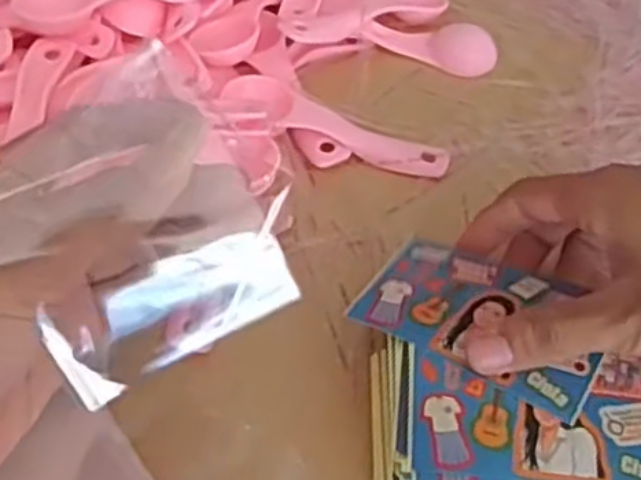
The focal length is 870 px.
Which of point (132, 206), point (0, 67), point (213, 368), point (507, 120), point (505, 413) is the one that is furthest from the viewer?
point (507, 120)

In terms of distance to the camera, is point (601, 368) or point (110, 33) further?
point (110, 33)

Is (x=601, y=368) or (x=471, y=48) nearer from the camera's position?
(x=601, y=368)

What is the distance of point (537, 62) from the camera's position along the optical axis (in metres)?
0.463

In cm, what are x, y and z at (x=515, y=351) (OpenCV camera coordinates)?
(6.8, 3.9, 30.7)

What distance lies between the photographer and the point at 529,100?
0.447 m

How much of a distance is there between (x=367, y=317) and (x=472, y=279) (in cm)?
4.7

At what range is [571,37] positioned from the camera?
1.546ft

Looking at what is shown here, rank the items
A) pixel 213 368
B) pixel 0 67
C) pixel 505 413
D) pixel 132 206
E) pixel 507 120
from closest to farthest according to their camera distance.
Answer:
pixel 132 206, pixel 505 413, pixel 213 368, pixel 0 67, pixel 507 120

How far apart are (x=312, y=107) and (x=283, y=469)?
178 millimetres

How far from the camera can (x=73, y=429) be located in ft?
0.982

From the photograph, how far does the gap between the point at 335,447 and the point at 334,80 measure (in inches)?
7.73

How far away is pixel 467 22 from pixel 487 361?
0.790 feet

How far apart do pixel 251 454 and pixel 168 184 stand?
0.121m

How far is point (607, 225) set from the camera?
0.989ft

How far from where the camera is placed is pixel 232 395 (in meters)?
0.342

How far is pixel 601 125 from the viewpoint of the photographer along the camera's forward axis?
0.433 meters

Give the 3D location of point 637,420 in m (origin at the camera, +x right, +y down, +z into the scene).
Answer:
(0.110, 0.063, 0.307)

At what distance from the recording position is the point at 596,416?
30.6 cm

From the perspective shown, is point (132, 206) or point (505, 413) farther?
point (505, 413)

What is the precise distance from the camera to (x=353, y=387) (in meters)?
0.350

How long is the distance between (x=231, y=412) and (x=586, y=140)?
21.9 centimetres

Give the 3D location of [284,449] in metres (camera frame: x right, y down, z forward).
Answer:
(-0.014, 0.080, 0.332)
